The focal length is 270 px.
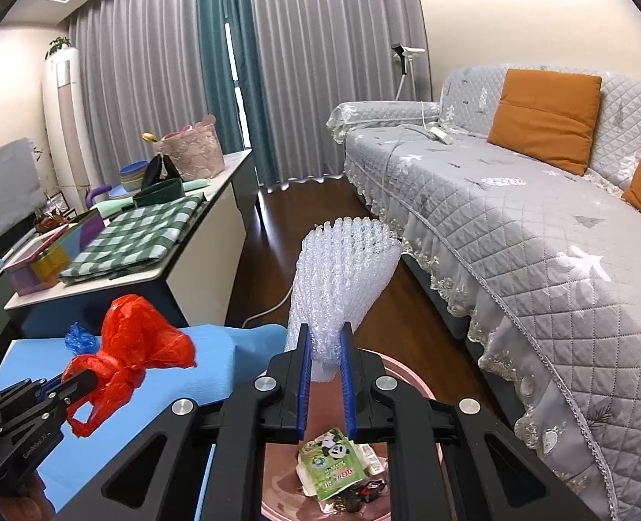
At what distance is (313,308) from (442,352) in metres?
0.627

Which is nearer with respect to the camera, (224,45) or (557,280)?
(557,280)

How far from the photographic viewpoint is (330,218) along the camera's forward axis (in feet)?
4.708

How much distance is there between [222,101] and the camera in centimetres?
168.7

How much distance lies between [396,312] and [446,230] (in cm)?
32.4

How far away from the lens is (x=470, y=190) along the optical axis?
452 mm

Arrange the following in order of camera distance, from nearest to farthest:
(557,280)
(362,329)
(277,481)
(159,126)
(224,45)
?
1. (557,280)
2. (277,481)
3. (362,329)
4. (224,45)
5. (159,126)

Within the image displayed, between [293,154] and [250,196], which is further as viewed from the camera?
[293,154]

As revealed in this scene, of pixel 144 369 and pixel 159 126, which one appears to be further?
pixel 159 126

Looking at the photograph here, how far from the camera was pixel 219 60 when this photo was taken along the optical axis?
151.0cm

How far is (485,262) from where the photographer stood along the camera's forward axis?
1.363 ft

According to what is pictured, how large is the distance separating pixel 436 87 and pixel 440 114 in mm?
521

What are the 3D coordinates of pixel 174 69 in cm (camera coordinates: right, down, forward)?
(-113.5, -149.0, 148.5)

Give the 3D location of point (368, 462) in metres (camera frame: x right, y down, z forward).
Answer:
(0.082, 0.350, 0.369)

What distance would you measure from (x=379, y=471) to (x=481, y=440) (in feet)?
1.489

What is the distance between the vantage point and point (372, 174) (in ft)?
3.448

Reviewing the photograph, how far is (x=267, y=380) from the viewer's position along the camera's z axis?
81 millimetres

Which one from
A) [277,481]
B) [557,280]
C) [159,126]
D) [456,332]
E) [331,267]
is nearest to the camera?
[331,267]

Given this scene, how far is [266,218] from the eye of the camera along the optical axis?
1551 millimetres

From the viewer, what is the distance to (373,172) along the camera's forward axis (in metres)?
1.028

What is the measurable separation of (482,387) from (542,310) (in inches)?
13.20

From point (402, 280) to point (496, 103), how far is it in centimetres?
101.9

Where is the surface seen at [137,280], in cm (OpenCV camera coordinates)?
(-26.1, 2.6, 32.2)
